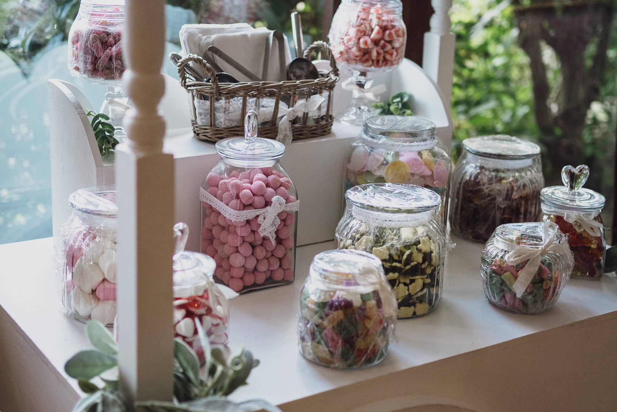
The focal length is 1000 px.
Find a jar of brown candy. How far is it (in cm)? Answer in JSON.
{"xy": [578, 220], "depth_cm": 150.6}
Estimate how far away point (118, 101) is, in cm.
150.6
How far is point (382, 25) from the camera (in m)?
1.660
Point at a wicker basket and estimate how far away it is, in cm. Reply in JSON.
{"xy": [259, 94], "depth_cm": 151.7}
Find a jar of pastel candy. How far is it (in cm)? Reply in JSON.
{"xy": [249, 212], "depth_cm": 140.0}
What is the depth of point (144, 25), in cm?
106.5
